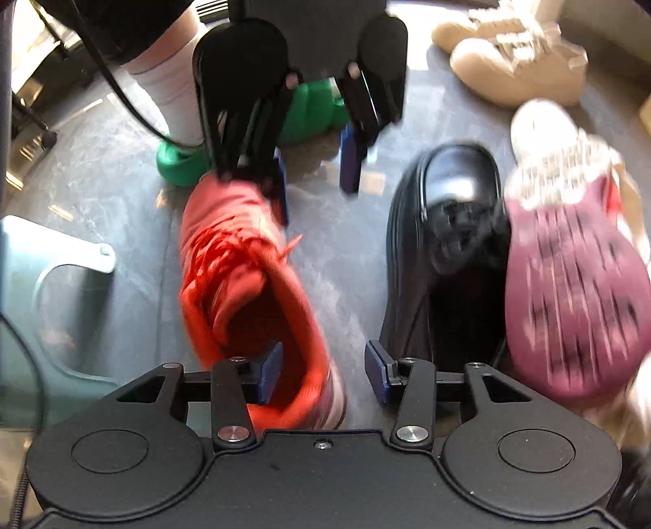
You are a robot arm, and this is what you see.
The direct distance between the surface at (466, 430) and the surface at (307, 142) works out to 30.0 cm.
By my estimate, the surface at (90, 215) is 32.8 cm from the camera.
The actual distance between the surface at (367, 484) and the surface at (328, 164) is close to 28.2 cm.
The estimated depth of the surface at (98, 189) from the camera is 34.0 cm.
The nearer to the camera, of the surface at (466, 430) and the surface at (124, 167), is the surface at (466, 430).
Taking depth into account, the surface at (90, 215) and the surface at (124, 167) are 8.2 cm apart.
In the comparison between the surface at (367, 484) and the surface at (307, 142), the closer to the camera is the surface at (367, 484).
Relative to the camera, the surface at (328, 164) sits at a depth of 28.6 cm.
